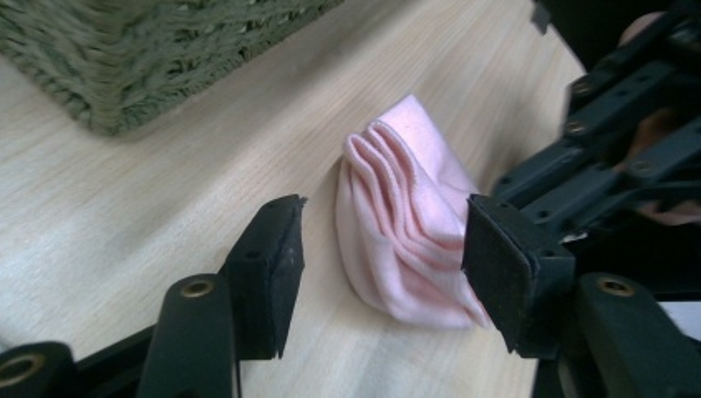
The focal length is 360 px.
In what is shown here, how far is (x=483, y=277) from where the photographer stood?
0.090 m

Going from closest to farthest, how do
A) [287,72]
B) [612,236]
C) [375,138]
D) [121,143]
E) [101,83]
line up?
1. [101,83]
2. [121,143]
3. [375,138]
4. [287,72]
5. [612,236]

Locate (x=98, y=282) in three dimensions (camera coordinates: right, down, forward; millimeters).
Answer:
(-67, 22, 94)

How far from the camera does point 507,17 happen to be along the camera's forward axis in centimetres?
30.6

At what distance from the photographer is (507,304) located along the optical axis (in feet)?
0.254

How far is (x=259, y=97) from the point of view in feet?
0.464

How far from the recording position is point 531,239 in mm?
76

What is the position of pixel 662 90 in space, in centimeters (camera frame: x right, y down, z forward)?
(12.2, -4.3, 14.0)

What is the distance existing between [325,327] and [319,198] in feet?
0.158

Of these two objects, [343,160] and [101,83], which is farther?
[343,160]

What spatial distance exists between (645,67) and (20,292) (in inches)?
8.68

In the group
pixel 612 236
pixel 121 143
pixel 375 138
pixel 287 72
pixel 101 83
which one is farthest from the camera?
pixel 612 236

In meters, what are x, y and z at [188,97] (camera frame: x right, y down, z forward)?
(-0.056, -0.035, 0.122)

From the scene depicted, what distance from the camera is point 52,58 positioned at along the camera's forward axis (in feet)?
0.283

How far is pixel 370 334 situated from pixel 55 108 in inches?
4.89

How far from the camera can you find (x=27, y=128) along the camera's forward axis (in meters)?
0.097

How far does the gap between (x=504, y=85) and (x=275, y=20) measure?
0.190 metres

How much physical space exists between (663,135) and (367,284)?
0.460 ft

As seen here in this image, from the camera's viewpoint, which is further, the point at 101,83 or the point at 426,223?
the point at 426,223

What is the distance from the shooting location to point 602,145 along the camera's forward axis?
0.458 ft

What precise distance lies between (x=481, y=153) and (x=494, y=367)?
0.117 metres

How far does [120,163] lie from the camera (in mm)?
106

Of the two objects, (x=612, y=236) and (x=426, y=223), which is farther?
(x=612, y=236)
